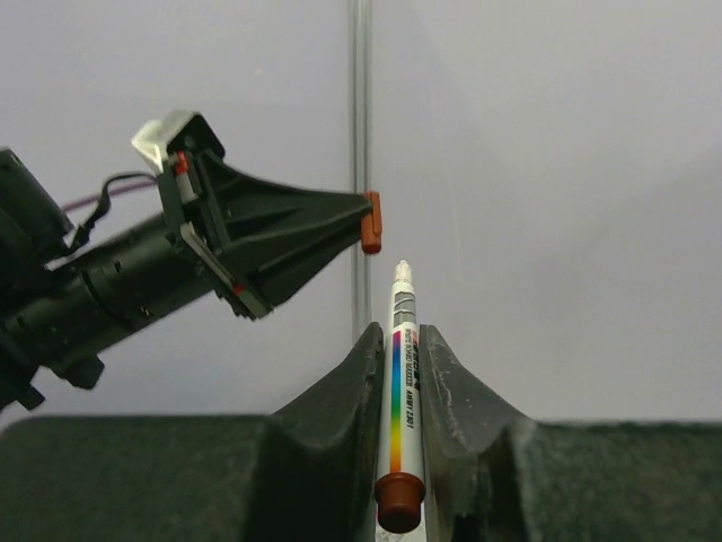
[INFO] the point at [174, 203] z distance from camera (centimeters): 27.9
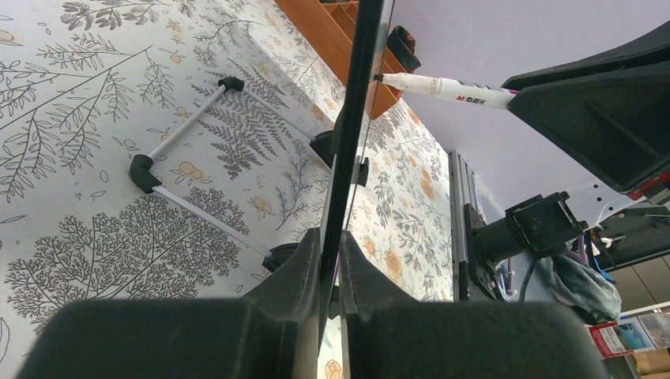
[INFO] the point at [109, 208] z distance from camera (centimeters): 18.9
